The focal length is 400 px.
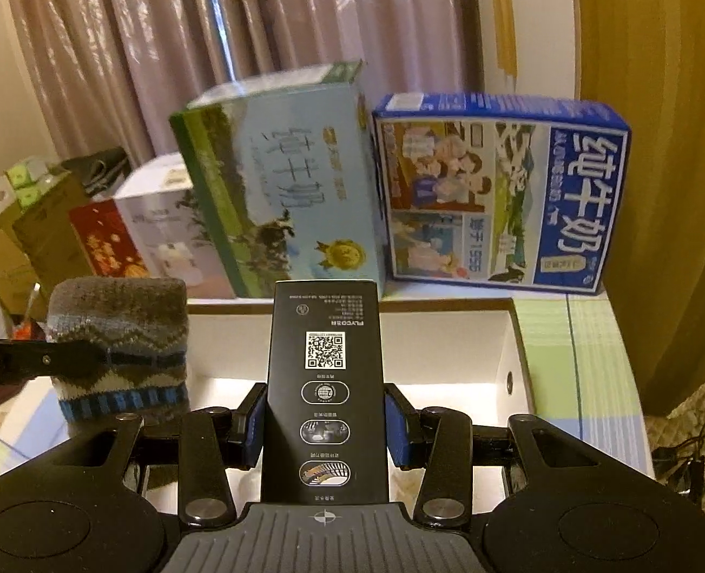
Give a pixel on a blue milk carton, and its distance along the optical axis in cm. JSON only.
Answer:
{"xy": [498, 191], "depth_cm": 41.2}

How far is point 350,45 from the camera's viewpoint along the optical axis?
1.08 meters

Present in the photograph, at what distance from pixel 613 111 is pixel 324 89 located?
321 mm

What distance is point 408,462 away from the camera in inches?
3.76

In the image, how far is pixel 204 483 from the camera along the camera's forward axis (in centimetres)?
6.1

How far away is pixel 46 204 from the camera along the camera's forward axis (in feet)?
3.17

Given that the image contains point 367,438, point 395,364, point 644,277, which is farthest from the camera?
point 644,277

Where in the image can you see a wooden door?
(661,136)

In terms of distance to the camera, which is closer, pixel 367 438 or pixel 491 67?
pixel 367 438

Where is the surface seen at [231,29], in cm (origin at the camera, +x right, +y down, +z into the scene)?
(-37.0, -82.3, 106.1)

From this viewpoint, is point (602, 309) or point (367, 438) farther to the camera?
point (602, 309)

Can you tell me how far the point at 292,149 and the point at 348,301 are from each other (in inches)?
11.26

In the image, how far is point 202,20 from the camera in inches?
41.52

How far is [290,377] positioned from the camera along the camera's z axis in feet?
0.41

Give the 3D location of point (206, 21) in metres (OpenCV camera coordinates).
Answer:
(-0.454, -0.864, 1.047)

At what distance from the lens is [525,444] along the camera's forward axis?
2.98 inches

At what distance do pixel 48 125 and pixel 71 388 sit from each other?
1.88 meters

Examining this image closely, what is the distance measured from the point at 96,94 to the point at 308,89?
4.895 ft

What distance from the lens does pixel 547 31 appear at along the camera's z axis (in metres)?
0.45
